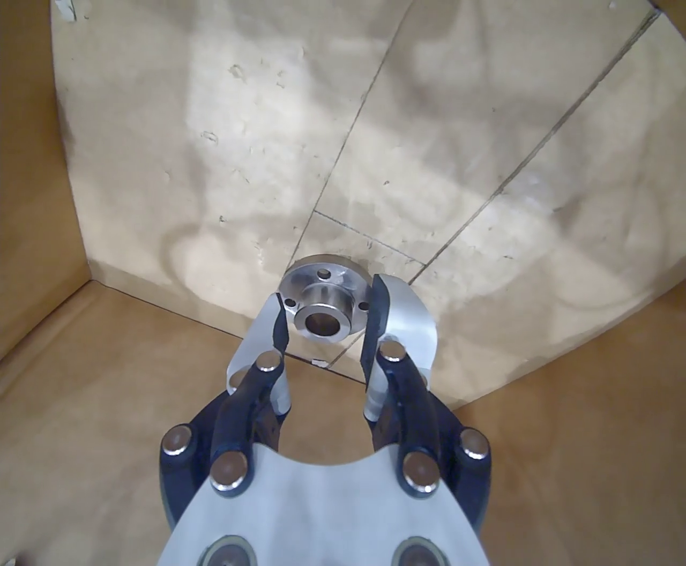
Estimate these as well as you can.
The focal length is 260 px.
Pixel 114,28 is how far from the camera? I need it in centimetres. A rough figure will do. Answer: ~8 cm
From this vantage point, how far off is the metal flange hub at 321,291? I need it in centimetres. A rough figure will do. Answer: ~13 cm
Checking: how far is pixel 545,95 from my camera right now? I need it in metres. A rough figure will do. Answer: ~0.08 m
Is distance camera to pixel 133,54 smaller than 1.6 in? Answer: No
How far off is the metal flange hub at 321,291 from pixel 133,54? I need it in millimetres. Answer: ~122 mm
